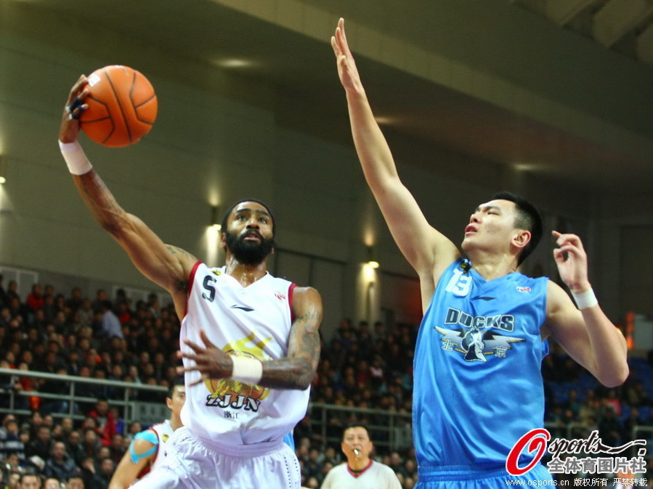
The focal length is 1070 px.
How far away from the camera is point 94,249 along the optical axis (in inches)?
833

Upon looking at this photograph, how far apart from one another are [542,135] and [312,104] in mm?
5997

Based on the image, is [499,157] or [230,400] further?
[499,157]

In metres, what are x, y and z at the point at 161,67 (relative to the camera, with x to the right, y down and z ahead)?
(-3.44, -3.69, 22.29)

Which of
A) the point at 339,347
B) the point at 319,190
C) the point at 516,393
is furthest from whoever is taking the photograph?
the point at 319,190

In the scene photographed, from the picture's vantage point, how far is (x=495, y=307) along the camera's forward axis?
4.72 metres

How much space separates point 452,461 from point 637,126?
26224mm

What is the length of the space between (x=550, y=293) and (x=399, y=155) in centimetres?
2359

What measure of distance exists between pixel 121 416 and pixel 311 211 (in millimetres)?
11156

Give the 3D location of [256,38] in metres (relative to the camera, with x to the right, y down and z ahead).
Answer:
(-1.41, -4.14, 21.41)

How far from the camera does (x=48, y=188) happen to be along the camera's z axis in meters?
20.4

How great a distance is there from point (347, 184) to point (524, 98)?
16.1ft

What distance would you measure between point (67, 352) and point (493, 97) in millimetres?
13232

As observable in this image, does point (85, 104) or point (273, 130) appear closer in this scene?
point (85, 104)

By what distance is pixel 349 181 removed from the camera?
27296mm

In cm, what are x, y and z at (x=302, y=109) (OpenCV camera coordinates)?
(-58, -330, 2605)

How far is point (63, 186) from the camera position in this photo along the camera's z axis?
2065 centimetres

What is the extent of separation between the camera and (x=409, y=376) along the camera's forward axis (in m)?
23.2

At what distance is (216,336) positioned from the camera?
17.6 ft

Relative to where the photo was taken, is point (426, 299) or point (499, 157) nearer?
point (426, 299)

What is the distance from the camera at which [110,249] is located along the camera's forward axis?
2149cm

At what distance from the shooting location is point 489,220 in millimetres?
5034

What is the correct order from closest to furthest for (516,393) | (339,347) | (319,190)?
(516,393), (339,347), (319,190)
